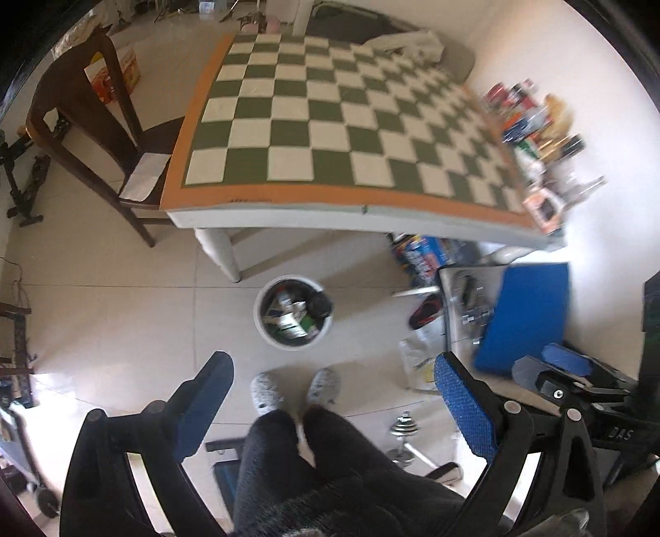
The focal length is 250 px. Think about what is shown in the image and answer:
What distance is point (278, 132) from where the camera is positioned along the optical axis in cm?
38.8

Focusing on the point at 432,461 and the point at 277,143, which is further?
the point at 432,461

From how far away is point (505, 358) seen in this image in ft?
2.107

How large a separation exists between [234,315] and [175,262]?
1.194 ft

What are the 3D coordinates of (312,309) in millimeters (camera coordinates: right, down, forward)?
(-67, 96, 824)

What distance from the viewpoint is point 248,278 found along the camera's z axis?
102.8cm

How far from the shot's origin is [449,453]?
108.6 centimetres

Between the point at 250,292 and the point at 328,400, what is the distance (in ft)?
1.795

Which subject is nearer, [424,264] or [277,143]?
[277,143]

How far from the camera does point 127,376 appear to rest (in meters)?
0.782

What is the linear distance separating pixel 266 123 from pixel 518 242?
27.98 inches

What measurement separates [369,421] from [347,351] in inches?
14.09

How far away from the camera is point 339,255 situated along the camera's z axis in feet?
3.793

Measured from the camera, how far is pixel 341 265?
1148 millimetres

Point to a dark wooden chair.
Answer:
(81, 123)

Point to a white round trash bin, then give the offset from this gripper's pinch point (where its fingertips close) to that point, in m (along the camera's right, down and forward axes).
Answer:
[265, 326], offset (-0.221, 0.114, 0.658)

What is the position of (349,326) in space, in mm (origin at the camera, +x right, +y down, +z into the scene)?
(72, 201, 1099)

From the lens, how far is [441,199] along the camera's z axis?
452 mm

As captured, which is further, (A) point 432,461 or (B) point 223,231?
(A) point 432,461

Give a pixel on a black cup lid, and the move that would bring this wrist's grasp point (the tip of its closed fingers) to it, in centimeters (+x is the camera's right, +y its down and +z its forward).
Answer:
[320,305], offset (-4.2, 4.6, 69.5)
